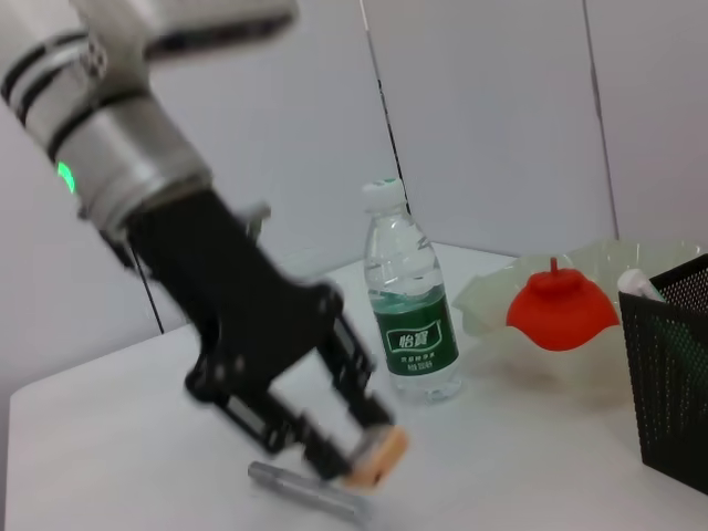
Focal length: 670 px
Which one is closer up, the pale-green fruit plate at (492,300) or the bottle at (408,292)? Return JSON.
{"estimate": "bottle"}
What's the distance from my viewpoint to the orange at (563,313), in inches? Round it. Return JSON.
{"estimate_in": 20}
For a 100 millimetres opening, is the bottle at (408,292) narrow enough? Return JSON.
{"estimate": true}
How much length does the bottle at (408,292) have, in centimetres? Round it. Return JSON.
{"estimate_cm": 18}
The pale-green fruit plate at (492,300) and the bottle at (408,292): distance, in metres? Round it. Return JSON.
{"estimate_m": 0.13}
